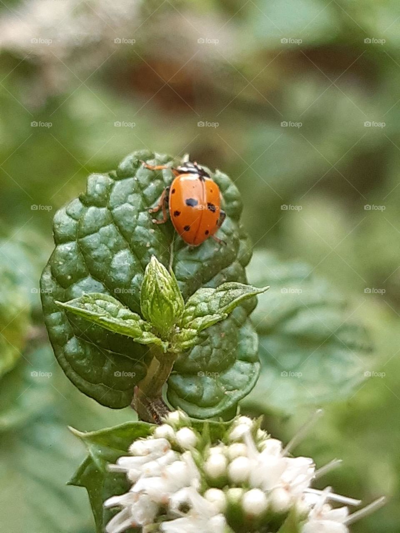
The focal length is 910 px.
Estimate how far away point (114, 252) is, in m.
0.052
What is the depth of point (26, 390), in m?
0.065
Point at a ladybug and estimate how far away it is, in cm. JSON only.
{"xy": [191, 202], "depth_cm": 5.7}
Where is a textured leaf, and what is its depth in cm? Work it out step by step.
Location: (118, 272)
Endpoints: (113, 173), (173, 404)
Span in pixels = sqrt((173 - 113)^2 + (404 - 173)^2) = 239 px
Real span ≈ 1.4 cm
Depth = focal length * real span / span in pixels = 910 * 1.4 / 239 = 5.3 cm
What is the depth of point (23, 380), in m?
0.065
